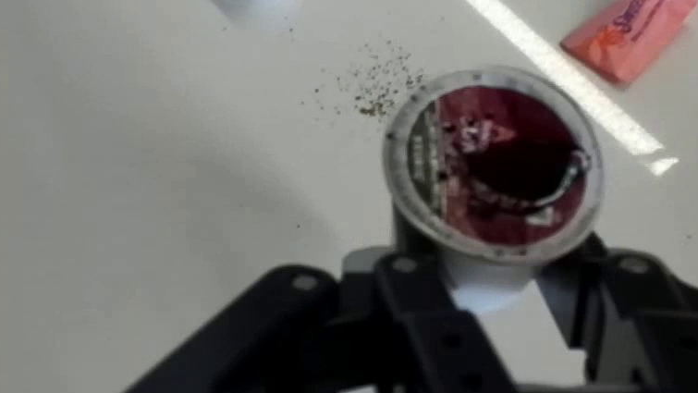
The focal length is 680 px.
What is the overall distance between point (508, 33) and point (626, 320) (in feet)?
0.65

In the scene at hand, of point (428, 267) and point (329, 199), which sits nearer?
point (428, 267)

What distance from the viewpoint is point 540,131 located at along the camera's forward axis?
0.498 ft

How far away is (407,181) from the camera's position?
147 millimetres

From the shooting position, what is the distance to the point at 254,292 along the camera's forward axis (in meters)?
0.12

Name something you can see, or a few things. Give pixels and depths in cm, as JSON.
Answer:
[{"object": "coffee pod", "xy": [496, 162], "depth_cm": 14.9}]

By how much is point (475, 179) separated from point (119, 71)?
20.5 cm

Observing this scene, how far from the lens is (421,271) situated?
12.6 cm

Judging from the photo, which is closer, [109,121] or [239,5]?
[109,121]

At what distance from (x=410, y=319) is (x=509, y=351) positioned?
0.14 m

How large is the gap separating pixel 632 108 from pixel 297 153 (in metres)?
0.13

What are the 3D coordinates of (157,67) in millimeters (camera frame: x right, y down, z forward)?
(-84, -57, 296)

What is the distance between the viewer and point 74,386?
238 mm

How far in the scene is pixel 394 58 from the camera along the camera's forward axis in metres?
0.28

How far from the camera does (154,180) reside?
0.27m

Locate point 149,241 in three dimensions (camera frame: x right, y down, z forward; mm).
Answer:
(-76, 17, 259)

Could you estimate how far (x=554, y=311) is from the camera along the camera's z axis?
154 mm
